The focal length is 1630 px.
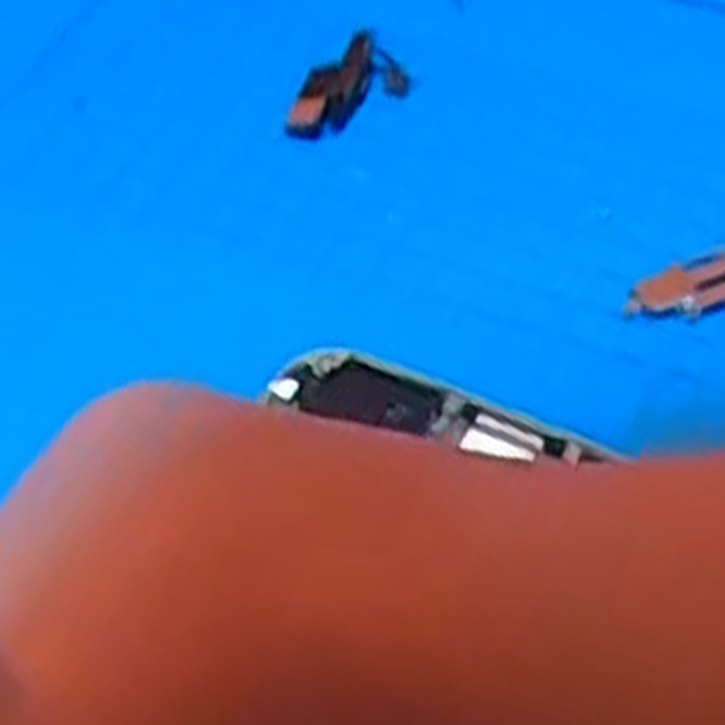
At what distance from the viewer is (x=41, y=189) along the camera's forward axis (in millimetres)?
272

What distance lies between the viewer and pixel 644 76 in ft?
0.936

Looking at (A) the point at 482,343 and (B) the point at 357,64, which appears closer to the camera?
(A) the point at 482,343

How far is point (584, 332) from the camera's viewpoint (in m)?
0.246

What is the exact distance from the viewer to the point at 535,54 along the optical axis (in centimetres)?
29.0

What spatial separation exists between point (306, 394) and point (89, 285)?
49 millimetres

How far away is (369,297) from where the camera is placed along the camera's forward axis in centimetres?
25.2

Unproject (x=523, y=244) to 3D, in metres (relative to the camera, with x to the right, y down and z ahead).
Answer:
(0.026, -0.019, 0.260)

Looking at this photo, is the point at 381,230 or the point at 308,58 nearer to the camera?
the point at 381,230

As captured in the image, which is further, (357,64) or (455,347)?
(357,64)

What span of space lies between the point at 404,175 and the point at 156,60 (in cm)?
5.3

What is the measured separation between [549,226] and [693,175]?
0.027 metres

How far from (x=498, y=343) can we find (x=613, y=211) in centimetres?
3.5

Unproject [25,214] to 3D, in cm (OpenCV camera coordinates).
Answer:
(-5.4, -2.4, 26.8)

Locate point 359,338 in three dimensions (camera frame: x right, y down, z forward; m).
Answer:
(0.000, -0.004, 0.251)

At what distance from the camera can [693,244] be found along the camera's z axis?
25.7 cm

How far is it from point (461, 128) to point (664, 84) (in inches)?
1.45

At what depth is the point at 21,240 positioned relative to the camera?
26.5 centimetres

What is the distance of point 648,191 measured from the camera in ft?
0.882

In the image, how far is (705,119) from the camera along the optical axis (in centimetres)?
27.9

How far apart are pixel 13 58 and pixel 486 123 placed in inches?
3.29
